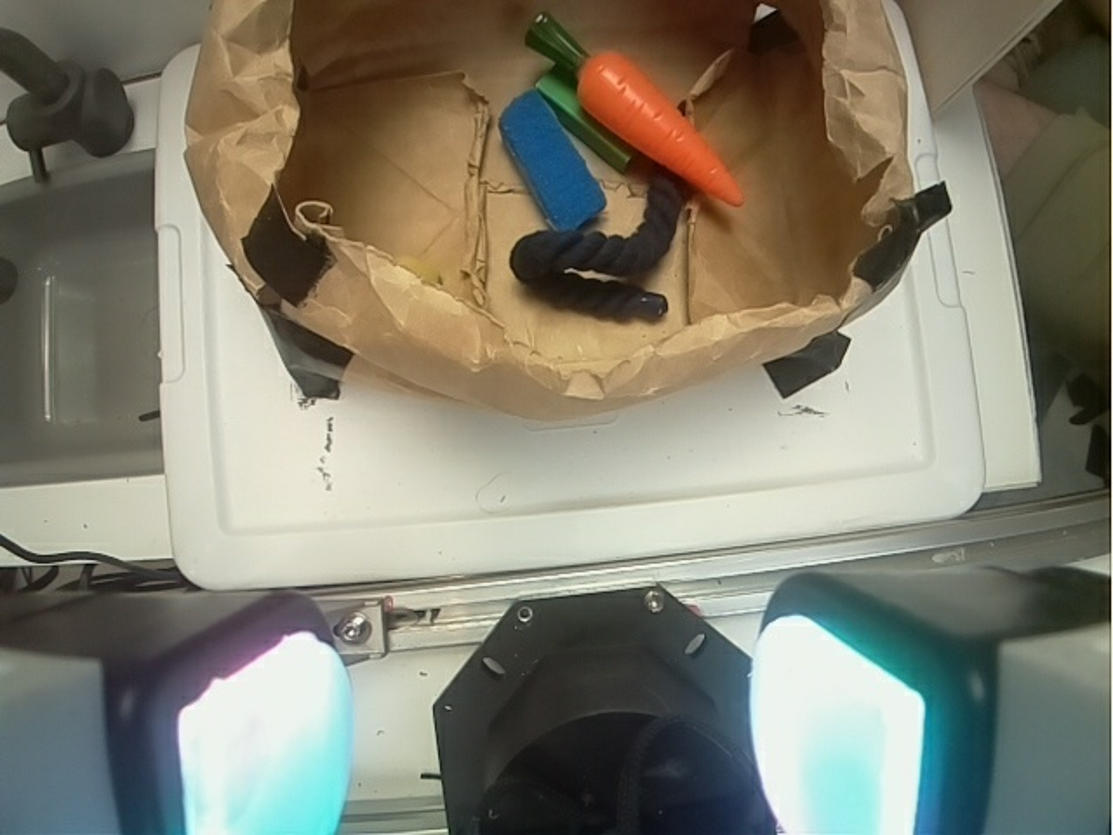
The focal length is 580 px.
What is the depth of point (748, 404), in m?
0.277
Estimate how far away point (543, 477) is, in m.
0.276
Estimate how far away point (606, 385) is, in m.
0.153
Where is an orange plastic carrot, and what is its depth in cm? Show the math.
Pixel: (616, 91)
Edges: (617, 133), (658, 91)
Span in the image = sqrt((658 - 617)^2 + (133 - 91)^2) = 59 px
Physical span: about 2.5 cm
Depth = focal length * physical span / span in the image = 580 * 2.5 / 59 = 24.6 cm
